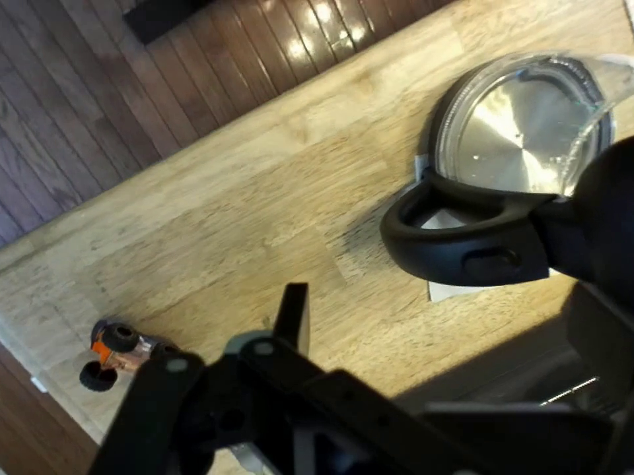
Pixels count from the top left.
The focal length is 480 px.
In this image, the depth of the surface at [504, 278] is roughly 27 cm.
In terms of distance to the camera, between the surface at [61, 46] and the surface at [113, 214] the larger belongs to the surface at [61, 46].
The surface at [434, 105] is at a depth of 41 cm.
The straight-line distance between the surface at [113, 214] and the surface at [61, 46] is 99 cm.
